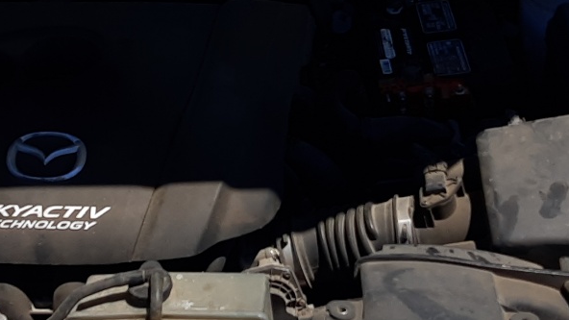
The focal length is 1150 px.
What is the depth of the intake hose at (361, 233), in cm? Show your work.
Edges: (278, 256), (469, 196)
Physical span ~ 21.2 cm
Apparent span = sqrt((469 - 278)**2 + (256 - 196)**2) = 200 px
Distance = focal length * physical span / apparent span = 1150 * 21.2 / 200 = 121.9 cm
